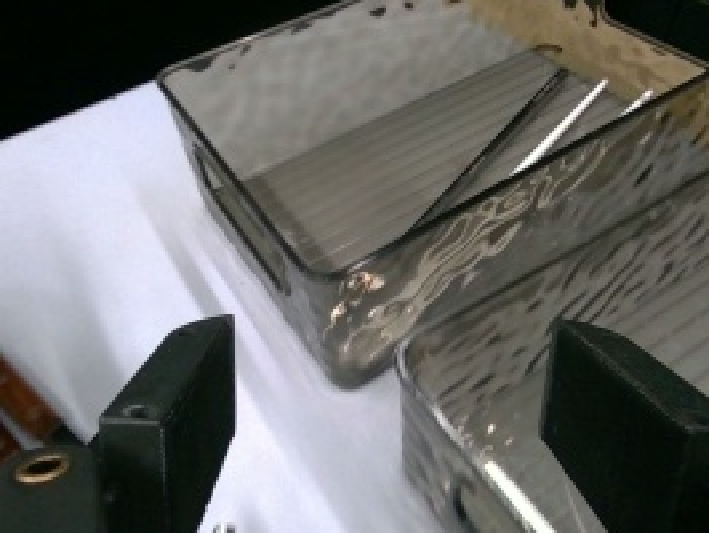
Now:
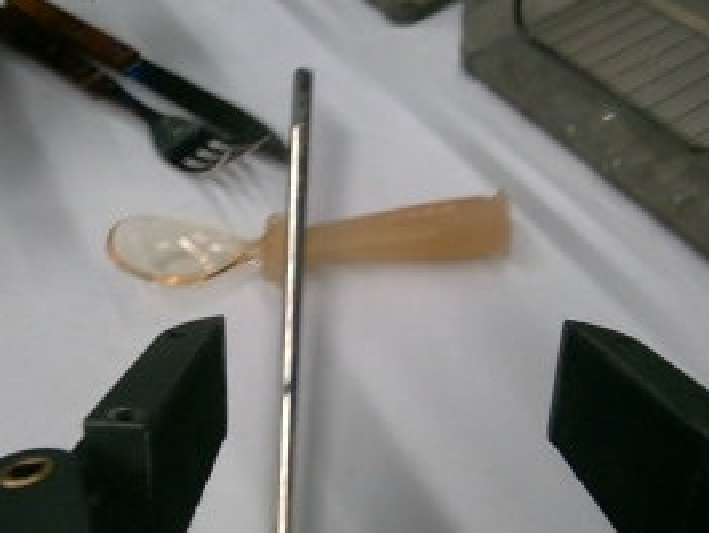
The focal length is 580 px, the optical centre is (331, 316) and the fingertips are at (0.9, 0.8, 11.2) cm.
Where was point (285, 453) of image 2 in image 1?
out of view
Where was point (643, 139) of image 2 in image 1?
out of view
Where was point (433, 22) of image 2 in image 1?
[374, 389]
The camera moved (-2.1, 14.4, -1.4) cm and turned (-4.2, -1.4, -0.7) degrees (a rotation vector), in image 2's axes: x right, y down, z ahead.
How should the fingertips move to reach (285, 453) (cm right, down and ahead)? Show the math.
Same point in image 1: out of view, so can't triangulate
Estimated depth ~ 16.0 cm
Right of the camera = (x - centre x) * depth / focal length = (285 - 331) * 16.0 / 580 = -1.3 cm
Down from the camera = (y - centre y) * depth / focal length = (453 - 316) * 16.0 / 580 = 3.8 cm
From the fingertips = (right, down, depth) - fingertips = (-1.3, 3.8, 16.0) - (0.9, 0.8, 11.2) = (-2.2, 3.0, 4.8) cm
Between the fingers? no
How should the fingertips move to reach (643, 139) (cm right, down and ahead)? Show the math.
Same point in image 1: out of view, so can't triangulate
Estimated depth ~ 17.3 cm
Right of the camera = (x - centre x) * depth / focal length = (643 - 331) * 17.3 / 580 = 9.3 cm
Down from the camera = (y - centre y) * depth / focal length = (139 - 316) * 17.3 / 580 = -5.3 cm
From the fingertips = (right, down, depth) - fingertips = (9.3, -5.3, 17.3) - (0.9, 0.8, 11.2) = (8.4, -6.1, 6.1) cm
Between the fingers? no
